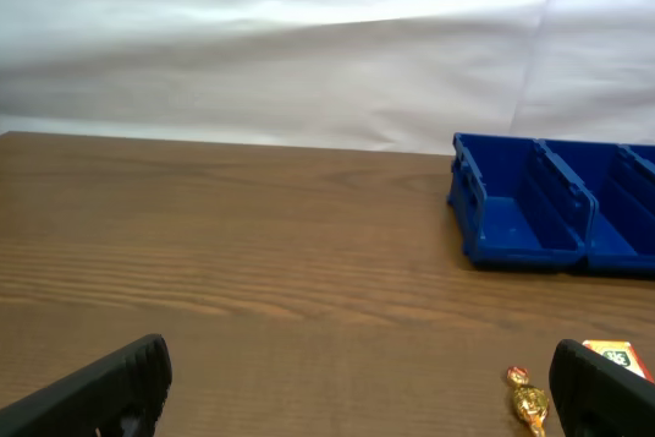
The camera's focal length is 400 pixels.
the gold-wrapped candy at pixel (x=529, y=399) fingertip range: 0.221 m.
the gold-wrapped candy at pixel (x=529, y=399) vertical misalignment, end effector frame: Down 0.151 m.
